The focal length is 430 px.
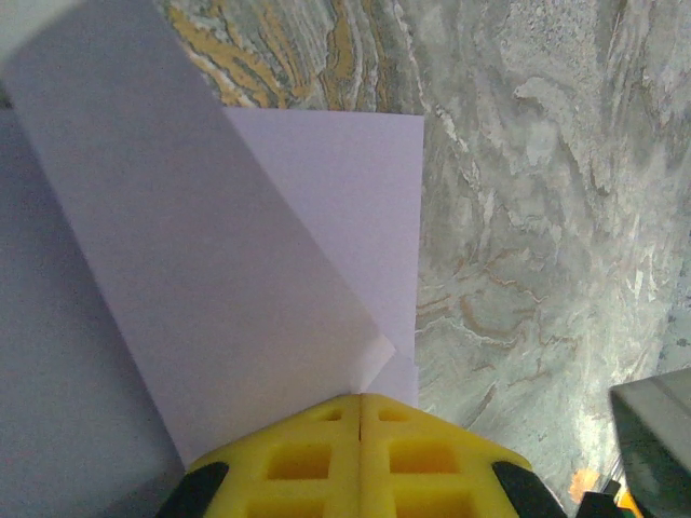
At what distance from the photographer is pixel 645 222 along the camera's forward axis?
0.926ft

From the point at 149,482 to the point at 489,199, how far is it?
0.104 m

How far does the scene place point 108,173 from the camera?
51 millimetres

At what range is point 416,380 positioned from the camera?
0.111 m

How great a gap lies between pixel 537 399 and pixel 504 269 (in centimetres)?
8.9

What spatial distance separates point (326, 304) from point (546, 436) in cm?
19.3

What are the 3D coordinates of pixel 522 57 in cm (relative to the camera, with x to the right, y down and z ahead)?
(4.8, -5.7, 11.8)

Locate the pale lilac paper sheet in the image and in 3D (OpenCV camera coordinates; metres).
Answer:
(325,216), at (-0.005, -0.008, 0.076)

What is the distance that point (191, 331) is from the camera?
6.3 centimetres

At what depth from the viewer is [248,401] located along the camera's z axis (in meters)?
0.073

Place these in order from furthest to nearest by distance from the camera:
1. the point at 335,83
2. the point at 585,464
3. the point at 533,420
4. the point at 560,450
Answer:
the point at 585,464 > the point at 560,450 > the point at 533,420 > the point at 335,83

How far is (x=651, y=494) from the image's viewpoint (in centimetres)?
10.8

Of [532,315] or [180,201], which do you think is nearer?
[180,201]

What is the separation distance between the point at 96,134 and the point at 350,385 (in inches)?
2.57

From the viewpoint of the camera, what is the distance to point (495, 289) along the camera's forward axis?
13.6 cm

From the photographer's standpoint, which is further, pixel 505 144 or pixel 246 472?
pixel 505 144

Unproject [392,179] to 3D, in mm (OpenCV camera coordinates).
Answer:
(9, -17, 88)

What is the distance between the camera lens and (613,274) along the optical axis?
249 millimetres
